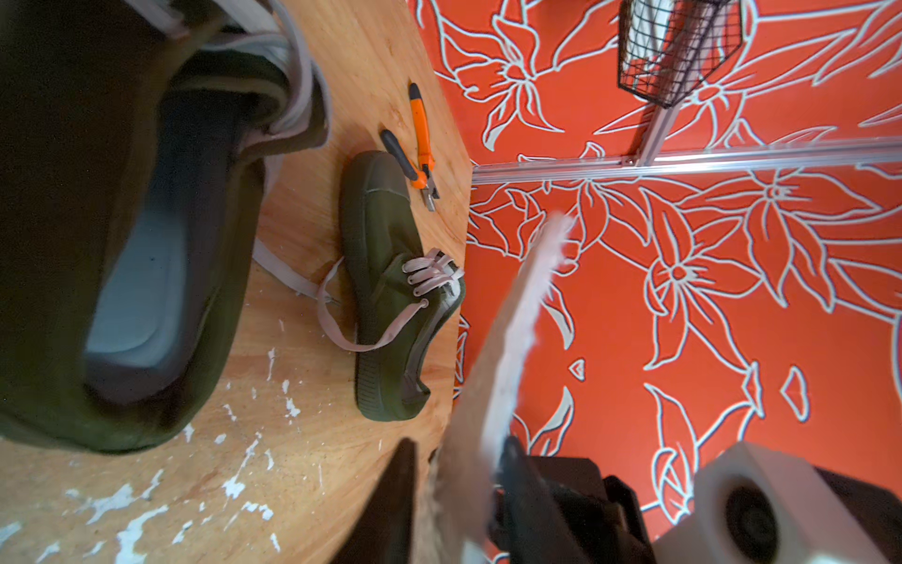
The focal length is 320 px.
Operator: How far is the insole from where the fingertips are (centimeters)?
Robot: 14.7 cm.
Operator: distance from fingertips to the green sneaker at column 408, row 285 (centimeters)?
Robot: 21.1 cm.
